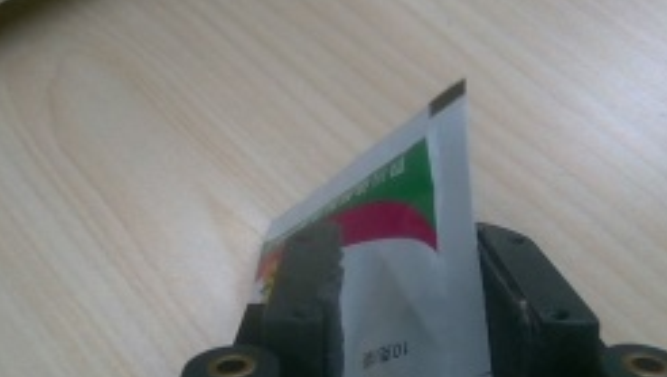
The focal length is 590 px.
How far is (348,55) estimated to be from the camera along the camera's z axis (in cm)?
19.7

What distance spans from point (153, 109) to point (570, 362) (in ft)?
0.465

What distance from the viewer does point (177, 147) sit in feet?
0.560

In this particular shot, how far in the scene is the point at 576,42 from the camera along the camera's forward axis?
0.694 ft

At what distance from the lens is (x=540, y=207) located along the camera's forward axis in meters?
0.172

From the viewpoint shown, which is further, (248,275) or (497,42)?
(497,42)

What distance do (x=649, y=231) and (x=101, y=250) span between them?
0.154m

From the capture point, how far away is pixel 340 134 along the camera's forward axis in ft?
0.587

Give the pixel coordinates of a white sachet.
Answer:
[413, 177]

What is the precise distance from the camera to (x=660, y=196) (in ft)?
0.585

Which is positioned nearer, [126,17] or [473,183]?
[473,183]

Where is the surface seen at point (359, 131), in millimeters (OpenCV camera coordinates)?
(8, -17, 180)

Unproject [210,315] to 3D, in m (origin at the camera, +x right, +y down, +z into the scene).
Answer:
(-0.030, 0.032, 0.145)

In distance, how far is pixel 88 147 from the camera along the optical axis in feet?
0.552

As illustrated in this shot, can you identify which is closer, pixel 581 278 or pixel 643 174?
pixel 581 278

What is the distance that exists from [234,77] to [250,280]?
6.9 cm

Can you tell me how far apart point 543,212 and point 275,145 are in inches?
3.19

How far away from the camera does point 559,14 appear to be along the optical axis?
0.716 feet
